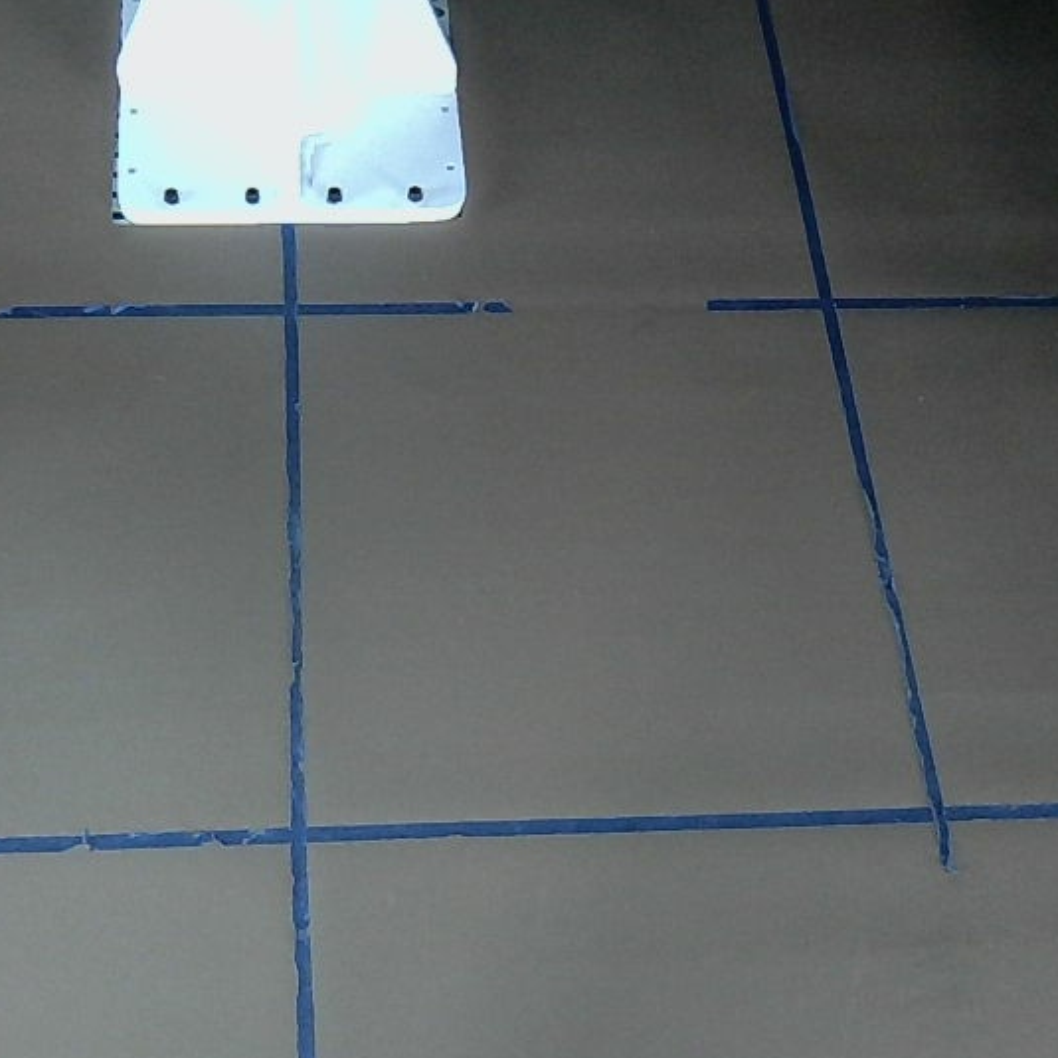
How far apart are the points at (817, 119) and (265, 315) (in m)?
0.478
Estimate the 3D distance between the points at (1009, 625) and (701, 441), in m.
0.241
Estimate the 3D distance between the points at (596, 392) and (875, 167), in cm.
32.5
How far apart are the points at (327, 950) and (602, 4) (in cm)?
81.7
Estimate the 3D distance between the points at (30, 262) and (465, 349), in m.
0.327
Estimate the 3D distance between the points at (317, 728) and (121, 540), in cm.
18.8
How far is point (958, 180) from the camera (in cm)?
107.1
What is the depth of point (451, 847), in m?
0.835
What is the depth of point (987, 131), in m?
1.096
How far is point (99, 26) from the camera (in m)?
1.102
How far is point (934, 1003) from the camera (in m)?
0.810
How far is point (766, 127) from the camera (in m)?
1.084
